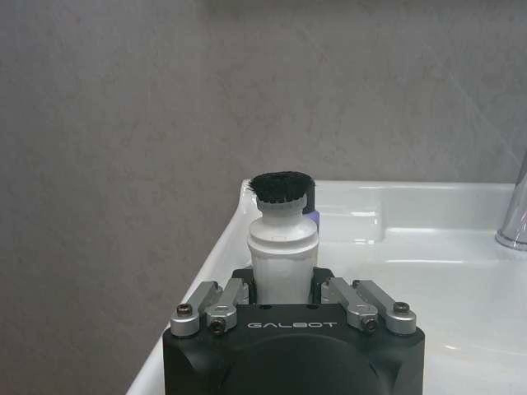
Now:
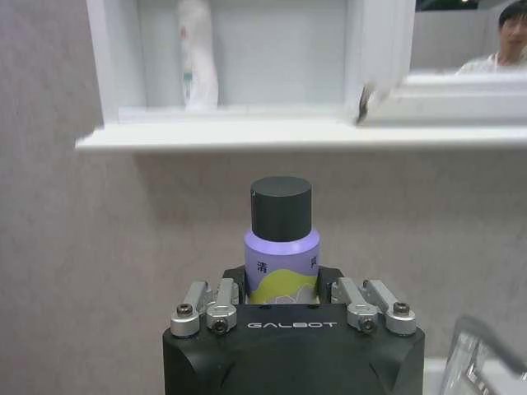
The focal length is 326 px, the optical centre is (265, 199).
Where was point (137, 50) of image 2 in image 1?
out of view
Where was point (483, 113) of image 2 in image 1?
out of view
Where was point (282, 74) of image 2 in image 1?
out of view
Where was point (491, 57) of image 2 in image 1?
out of view
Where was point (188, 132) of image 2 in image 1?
out of view
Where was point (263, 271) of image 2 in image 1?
moved
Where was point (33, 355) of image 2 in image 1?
[78, 179]
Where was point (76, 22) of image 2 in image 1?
out of view
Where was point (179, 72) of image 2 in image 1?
out of view
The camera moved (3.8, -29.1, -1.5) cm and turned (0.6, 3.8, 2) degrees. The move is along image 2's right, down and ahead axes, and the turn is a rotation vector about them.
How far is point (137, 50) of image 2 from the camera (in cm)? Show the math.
Same point in image 1: out of view, so can't triangulate
Depth: about 40.6 cm
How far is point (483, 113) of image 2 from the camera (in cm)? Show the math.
Same point in image 1: out of view, so can't triangulate
Depth: about 30.6 cm
